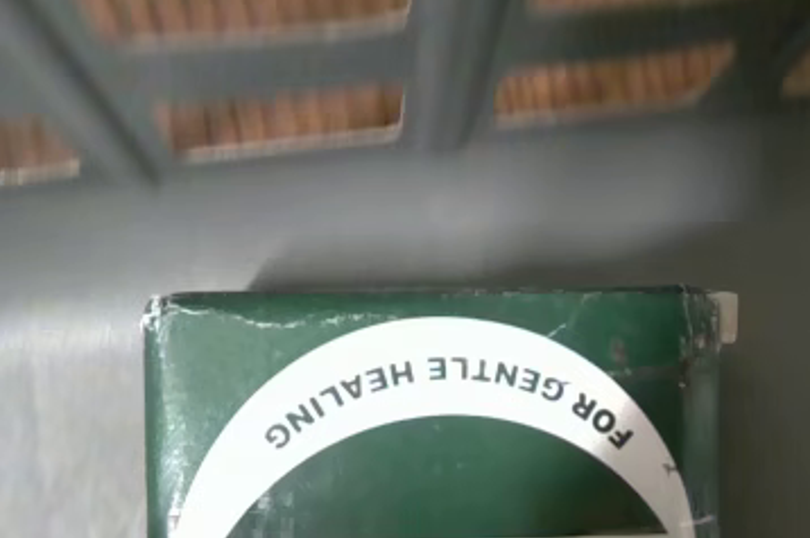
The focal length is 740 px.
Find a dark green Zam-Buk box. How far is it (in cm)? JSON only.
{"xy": [433, 453], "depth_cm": 7.2}
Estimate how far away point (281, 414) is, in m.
0.071
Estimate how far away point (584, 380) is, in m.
0.073
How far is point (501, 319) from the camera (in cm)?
7.3
